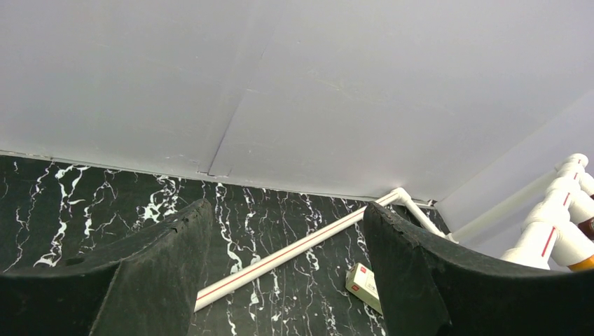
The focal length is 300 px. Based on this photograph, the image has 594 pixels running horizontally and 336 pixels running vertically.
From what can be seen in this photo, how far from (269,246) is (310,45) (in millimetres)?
383

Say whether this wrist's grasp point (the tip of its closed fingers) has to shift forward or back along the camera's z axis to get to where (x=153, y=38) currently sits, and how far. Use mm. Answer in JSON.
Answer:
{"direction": "forward", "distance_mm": 277}

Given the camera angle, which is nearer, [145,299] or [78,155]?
[145,299]

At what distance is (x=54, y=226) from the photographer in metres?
0.458

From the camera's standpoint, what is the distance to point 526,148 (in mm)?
820

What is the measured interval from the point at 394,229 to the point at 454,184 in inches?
38.18

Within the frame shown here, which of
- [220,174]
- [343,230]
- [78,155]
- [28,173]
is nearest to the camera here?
[28,173]

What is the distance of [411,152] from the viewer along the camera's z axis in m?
0.774

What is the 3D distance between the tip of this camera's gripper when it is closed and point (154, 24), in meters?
0.392

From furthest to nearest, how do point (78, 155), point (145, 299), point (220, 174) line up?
point (220, 174) → point (78, 155) → point (145, 299)

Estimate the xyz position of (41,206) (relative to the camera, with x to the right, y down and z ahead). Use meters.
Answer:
(-0.393, 0.055, 0.469)

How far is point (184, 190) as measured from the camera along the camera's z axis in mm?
608

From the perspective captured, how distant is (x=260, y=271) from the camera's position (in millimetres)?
539

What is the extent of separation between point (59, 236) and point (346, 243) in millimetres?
548

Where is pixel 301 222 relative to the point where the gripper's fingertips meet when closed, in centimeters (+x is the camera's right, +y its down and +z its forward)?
(2.5, 9.9, 54.4)

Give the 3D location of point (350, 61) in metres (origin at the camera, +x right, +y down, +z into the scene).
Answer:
(0.103, -0.192, 0.529)

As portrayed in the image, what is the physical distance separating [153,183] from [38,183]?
0.175 metres

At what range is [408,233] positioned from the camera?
0.323 feet

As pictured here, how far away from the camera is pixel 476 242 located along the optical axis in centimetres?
89.6

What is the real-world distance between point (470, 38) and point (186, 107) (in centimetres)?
52.8

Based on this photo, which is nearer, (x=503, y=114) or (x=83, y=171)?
(x=83, y=171)

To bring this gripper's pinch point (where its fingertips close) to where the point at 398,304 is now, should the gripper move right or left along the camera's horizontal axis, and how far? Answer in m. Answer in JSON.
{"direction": "right", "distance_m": 0.039}

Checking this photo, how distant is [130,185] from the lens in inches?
22.14

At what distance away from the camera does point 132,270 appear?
0.244 ft

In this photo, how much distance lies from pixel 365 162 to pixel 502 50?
0.359 meters

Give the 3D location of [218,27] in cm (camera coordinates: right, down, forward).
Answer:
(-10.5, -20.8, 43.6)
